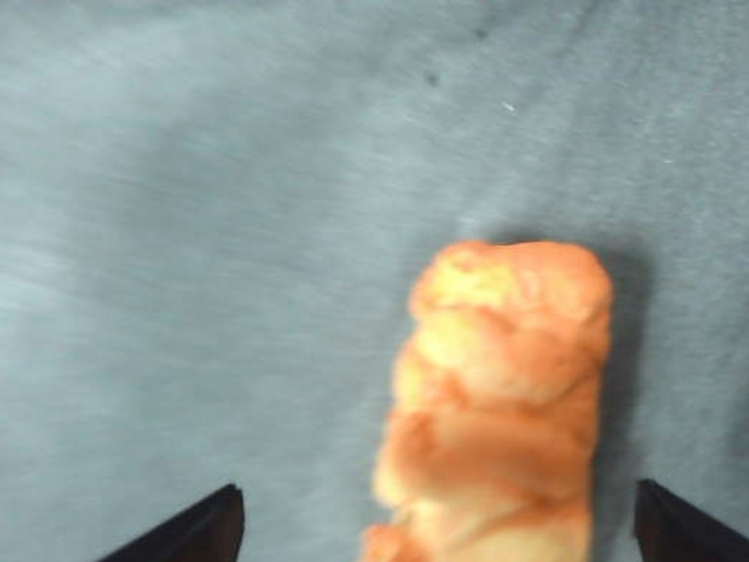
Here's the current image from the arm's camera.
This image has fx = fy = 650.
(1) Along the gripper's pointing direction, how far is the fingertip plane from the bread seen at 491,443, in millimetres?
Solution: 41 millimetres.
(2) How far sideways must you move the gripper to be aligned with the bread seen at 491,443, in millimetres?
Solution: 12 millimetres to the right.
